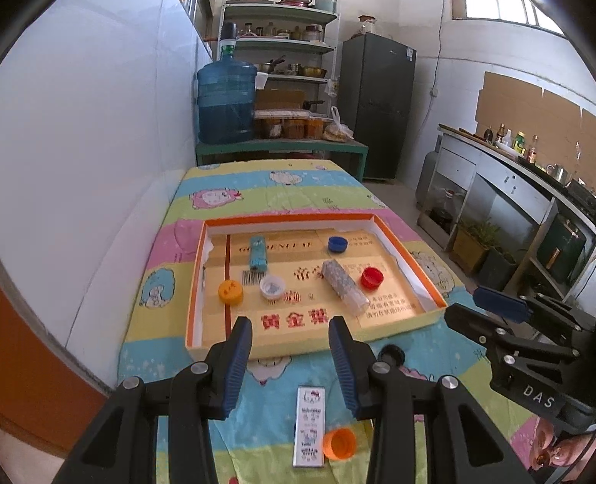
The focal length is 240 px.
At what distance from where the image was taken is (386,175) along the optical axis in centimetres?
225.9

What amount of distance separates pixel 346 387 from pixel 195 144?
1037mm

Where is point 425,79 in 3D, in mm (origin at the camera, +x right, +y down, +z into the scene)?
(1243, -1622, 1648)

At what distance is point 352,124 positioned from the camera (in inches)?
74.14

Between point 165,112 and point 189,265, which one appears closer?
point 189,265

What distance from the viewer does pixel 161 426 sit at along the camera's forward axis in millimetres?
137

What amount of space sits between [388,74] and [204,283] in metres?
2.246

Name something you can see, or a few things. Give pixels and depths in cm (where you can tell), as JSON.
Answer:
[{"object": "counter", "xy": [506, 177]}, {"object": "clear patterned tube", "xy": [344, 287]}, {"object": "dark fridge", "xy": [377, 104], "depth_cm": 177.4}, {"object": "orange cap", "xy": [339, 444], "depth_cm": 13.9}, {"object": "white cap", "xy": [271, 286], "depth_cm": 28.5}, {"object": "black cap", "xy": [392, 354], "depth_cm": 21.6}]

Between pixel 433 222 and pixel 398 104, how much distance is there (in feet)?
3.970

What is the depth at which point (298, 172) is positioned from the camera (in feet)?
2.220

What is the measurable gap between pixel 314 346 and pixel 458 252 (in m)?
1.397

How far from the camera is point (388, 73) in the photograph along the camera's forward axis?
1.597 metres

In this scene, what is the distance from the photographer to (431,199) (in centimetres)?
146.2

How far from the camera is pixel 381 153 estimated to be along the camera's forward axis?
2.091m

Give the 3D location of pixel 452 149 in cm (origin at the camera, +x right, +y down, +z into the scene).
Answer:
(94.9, -59.4, 115.3)

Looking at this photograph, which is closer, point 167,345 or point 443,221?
point 167,345

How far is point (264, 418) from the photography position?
0.536 ft

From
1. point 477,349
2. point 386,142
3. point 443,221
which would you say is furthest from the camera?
point 386,142
